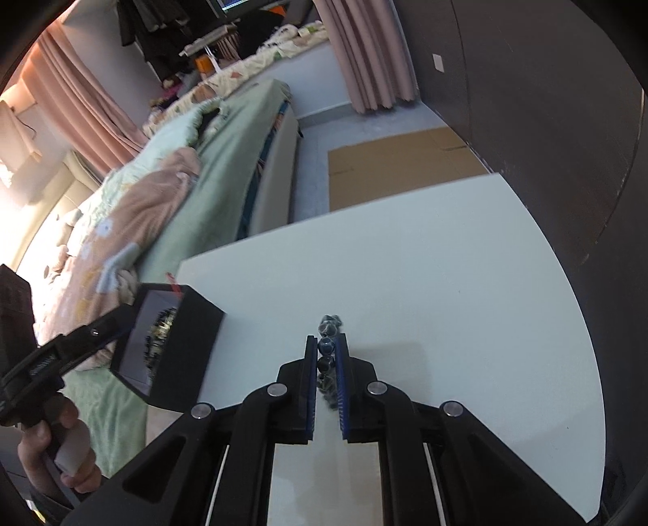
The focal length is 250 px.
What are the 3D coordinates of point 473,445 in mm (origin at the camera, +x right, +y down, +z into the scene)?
(43, 48, 50)

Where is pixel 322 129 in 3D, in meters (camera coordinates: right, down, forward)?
(-0.015, -0.968, 1.435)

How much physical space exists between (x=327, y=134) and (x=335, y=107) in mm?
251

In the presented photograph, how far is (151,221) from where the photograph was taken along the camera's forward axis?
0.435m

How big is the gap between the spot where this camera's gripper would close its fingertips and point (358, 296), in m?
0.086

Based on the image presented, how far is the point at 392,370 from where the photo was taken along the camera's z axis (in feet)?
0.547

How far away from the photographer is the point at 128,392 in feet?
0.802

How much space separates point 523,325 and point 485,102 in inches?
36.02

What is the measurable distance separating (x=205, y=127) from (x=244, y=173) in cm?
36.2

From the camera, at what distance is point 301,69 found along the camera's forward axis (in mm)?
1150

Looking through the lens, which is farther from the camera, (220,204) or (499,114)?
(499,114)

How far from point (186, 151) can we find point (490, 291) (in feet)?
2.354

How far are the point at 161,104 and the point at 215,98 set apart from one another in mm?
1378

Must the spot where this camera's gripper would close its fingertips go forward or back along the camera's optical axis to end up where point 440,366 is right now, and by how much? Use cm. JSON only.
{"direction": "forward", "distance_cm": 2.5}

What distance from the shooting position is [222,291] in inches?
10.67

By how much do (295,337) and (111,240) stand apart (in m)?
0.479

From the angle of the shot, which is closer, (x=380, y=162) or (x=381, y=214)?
(x=381, y=214)

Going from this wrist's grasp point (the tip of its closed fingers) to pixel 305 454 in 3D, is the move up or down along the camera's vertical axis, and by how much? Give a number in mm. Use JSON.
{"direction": "down", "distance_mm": 96}

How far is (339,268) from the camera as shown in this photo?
23.1 centimetres

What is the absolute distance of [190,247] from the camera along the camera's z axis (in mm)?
385

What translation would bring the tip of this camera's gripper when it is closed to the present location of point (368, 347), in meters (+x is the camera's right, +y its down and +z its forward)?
(0.033, 0.017, 0.053)

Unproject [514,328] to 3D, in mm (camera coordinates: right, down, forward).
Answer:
(141, 38, 143)

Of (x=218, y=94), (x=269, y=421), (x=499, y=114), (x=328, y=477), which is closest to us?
(x=269, y=421)

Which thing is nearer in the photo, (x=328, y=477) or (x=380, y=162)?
(x=328, y=477)

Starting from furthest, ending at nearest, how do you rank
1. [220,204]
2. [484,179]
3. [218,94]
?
[218,94], [220,204], [484,179]

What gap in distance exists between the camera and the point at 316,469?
0.143m

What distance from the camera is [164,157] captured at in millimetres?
624
